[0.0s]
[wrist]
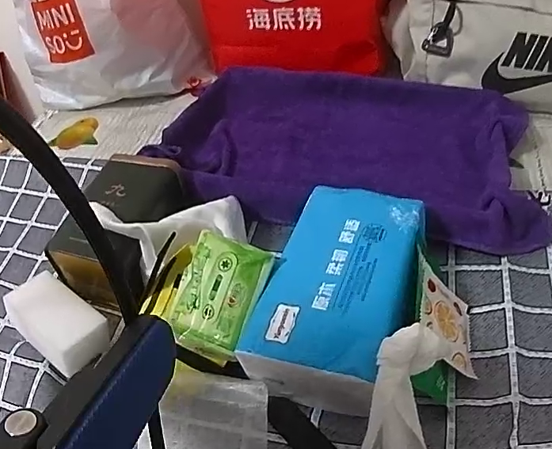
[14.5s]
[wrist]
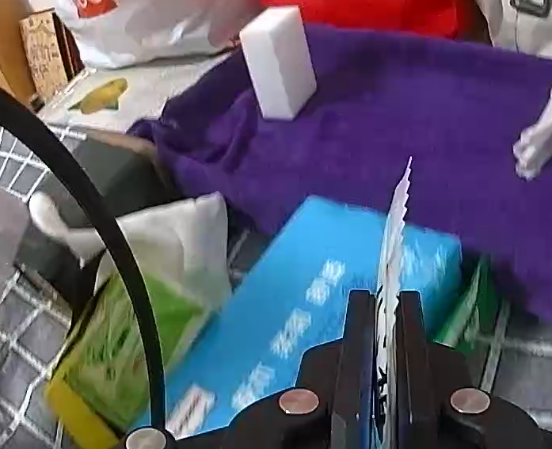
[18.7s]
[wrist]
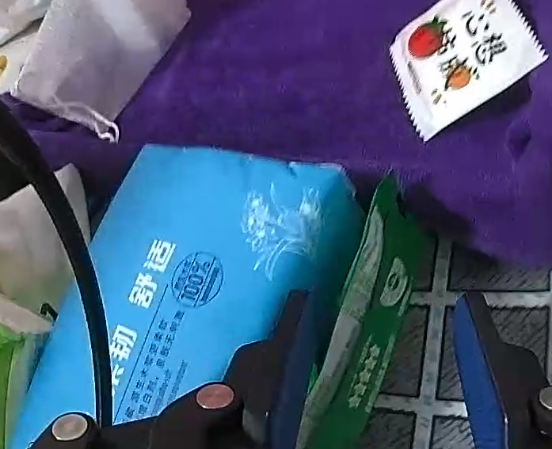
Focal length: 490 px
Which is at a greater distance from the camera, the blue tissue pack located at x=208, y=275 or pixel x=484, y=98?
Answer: pixel x=484, y=98
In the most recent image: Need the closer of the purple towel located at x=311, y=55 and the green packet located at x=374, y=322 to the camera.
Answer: the green packet
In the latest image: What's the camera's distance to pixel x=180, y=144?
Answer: about 25.1 cm
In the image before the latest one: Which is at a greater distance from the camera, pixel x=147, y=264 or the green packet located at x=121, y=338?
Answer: pixel x=147, y=264
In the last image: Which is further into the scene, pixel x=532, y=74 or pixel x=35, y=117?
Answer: pixel x=35, y=117
